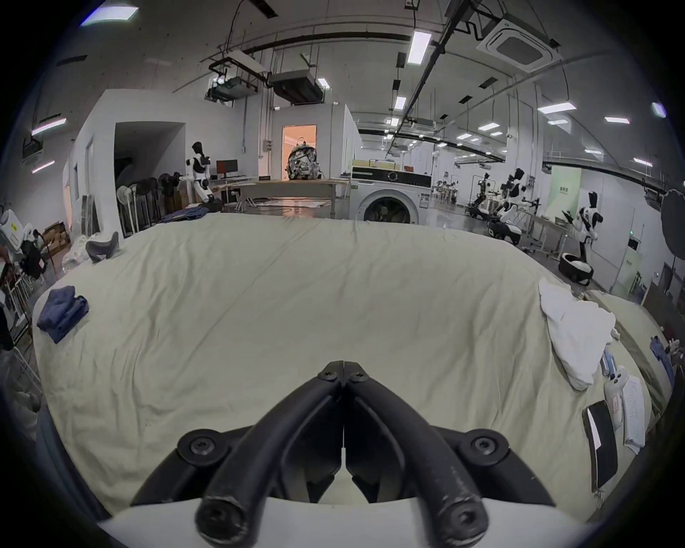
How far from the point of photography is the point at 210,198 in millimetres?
3116

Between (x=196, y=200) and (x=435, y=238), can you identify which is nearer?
(x=435, y=238)

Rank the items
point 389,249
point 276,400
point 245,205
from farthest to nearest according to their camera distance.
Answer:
point 245,205, point 389,249, point 276,400

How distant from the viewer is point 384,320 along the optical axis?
1.061 feet

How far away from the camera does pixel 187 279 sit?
38.5 cm

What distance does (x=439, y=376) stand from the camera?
8.93 inches

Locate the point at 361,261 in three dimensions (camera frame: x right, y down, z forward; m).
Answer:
(0.049, -0.032, 0.511)

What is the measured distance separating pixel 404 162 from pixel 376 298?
7802mm

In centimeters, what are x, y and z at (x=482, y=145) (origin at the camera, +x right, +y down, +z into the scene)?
(529.7, -489.7, 545.2)

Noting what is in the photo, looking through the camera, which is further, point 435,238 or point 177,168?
point 177,168

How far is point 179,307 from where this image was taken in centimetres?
30.5

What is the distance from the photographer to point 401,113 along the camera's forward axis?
5.871 meters

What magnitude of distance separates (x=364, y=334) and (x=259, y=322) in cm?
16.7

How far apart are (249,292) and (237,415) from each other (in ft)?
0.794

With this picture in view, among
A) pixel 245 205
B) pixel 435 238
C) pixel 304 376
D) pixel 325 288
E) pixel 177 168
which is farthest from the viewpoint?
pixel 177 168

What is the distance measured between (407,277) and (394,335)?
0.188 m

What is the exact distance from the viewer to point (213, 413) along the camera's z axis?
164 millimetres

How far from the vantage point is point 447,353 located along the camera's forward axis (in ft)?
0.851

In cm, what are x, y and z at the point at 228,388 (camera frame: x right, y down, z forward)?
(-14.0, 14.0, 19.8)

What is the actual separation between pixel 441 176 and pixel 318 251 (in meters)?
7.608

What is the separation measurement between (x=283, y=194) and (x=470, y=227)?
4656mm

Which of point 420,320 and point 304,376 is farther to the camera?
point 420,320

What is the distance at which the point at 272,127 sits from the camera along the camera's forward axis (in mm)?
5166
